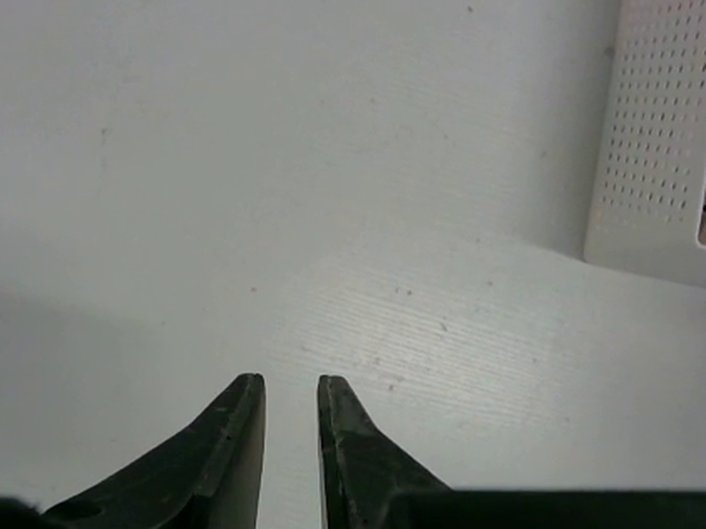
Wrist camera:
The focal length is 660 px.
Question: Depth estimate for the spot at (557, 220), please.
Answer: 42.5 cm

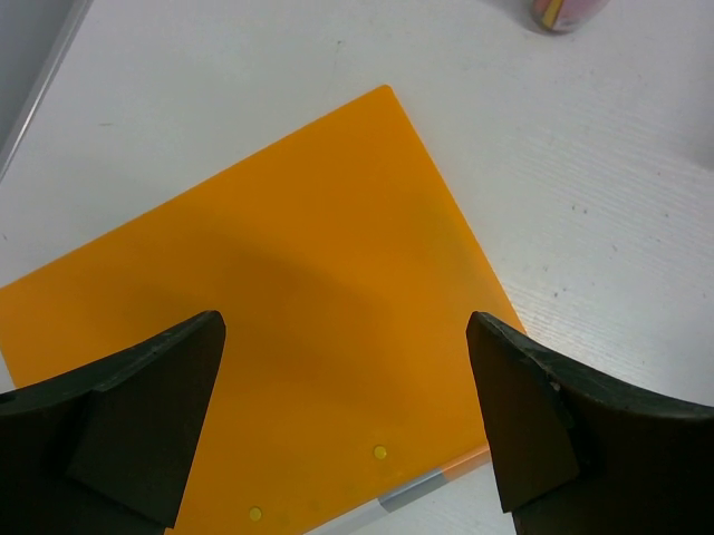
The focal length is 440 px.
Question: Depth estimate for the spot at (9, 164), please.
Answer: 30.8 cm

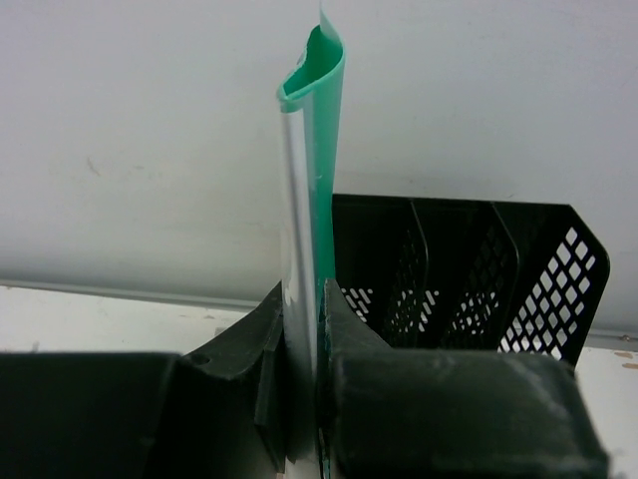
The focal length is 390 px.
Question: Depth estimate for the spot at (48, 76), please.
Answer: 44.0 cm

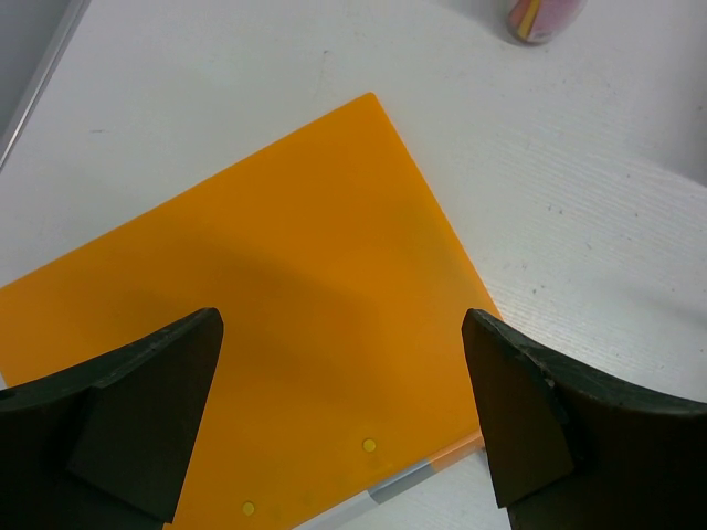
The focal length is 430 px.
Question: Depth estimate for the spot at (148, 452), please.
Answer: 10.0 cm

